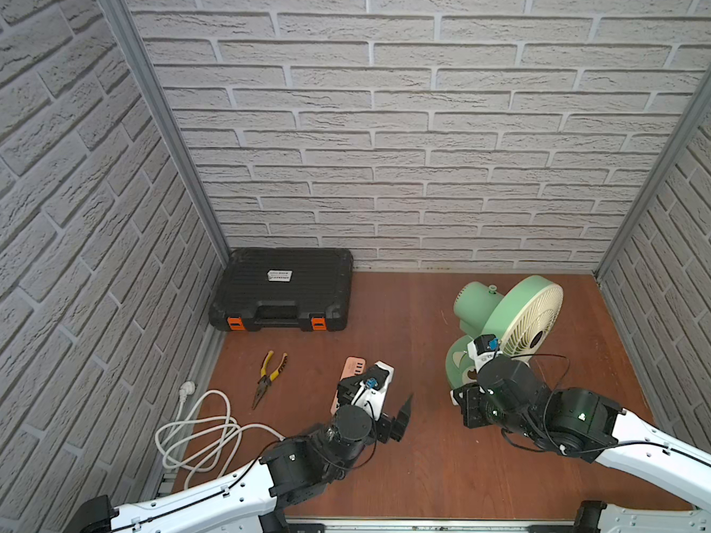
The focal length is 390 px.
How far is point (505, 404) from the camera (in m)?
0.524
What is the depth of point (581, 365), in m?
1.025
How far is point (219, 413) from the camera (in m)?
0.932
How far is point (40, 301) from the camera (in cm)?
58.7
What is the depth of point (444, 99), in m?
0.862
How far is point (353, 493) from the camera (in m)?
0.821
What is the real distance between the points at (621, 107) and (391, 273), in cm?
72.0
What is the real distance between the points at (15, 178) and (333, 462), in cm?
59.9
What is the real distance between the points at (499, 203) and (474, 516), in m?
0.786
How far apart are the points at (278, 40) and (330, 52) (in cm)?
10.4
